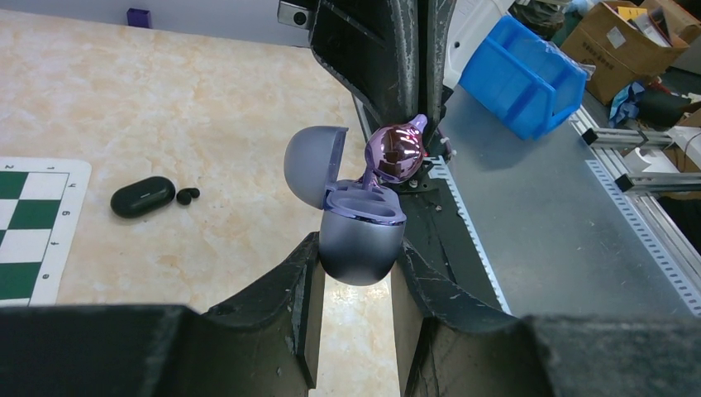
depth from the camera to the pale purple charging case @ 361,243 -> ~4.2 inches.
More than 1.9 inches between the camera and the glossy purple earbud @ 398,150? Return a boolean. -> True
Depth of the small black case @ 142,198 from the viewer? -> ~15.6 inches.
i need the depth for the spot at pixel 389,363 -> ~15.5 inches.
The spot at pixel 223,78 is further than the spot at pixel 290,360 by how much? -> ~20.0 inches.
